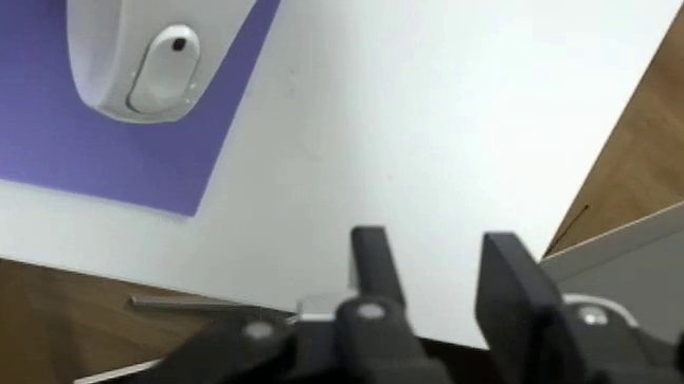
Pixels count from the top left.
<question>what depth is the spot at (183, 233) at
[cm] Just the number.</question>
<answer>46.1</answer>
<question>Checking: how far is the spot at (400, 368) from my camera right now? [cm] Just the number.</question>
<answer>10.5</answer>
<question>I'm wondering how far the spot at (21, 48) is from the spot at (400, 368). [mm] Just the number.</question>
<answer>334</answer>
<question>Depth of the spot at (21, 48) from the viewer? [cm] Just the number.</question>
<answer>37.8</answer>
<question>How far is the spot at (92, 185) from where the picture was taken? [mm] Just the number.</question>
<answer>422</answer>
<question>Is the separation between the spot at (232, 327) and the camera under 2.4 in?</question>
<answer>no</answer>
